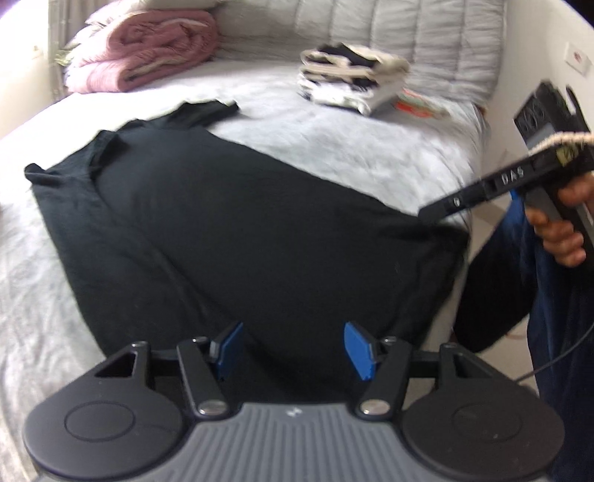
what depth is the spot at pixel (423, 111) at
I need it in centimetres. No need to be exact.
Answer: Maybe 53 cm.
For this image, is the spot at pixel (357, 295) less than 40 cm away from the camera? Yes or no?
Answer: yes
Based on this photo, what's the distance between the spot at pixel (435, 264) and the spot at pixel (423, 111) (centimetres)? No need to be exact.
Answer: About 50 cm, straight-line.
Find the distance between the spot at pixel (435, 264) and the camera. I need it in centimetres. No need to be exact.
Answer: I'd estimate 23 cm.
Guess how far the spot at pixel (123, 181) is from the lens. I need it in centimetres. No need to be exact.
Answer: Somewhere near 30 cm.
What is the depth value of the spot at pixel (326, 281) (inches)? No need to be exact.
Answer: Around 8 in.
